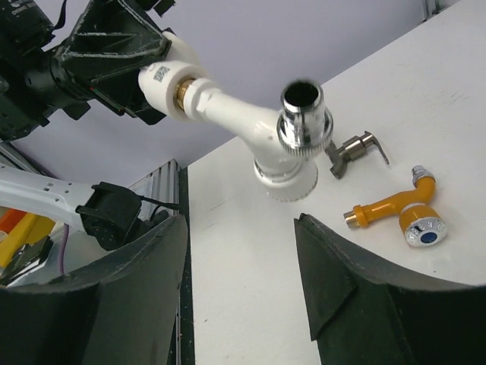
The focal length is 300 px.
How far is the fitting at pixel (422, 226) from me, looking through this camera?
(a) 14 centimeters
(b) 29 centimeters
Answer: b
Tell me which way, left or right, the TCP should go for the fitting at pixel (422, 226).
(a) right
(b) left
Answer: a
